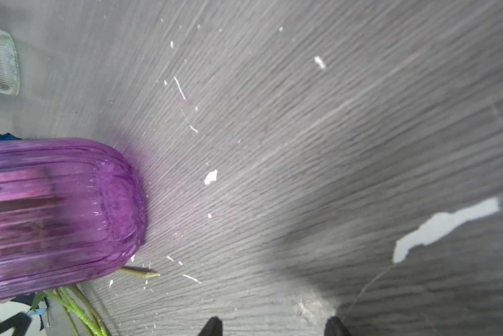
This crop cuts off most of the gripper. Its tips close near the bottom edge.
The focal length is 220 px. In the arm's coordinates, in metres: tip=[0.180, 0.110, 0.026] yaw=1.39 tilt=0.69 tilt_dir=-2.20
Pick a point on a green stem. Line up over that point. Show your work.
Green stem: at (78, 310)
Going straight down, the gripper lands at: (297, 302)
Error right in the picture ≈ -0.284 m
Error up in the picture ≈ -0.107 m
Picture right, in the arm's axes = (cos(yaw), sin(yaw)) = (cos(1.39), sin(1.39)) = (0.180, 0.984)
Picture up, in the arm's axes = (-sin(yaw), cos(yaw)) = (-0.984, 0.180)
Move = error right × picture right + error up × picture up = -0.284 × (0.180, 0.984) + (-0.107) × (-0.984, 0.180) = (0.054, -0.299) m
Goal = tip + move = (0.180, 0.110) + (0.054, -0.299) = (0.234, -0.189) m
Distance to move = √(0.054² + (-0.299)²) = 0.304 m
Lined up before the move (within 0.02 m)? 0.304 ≥ 0.02, so no
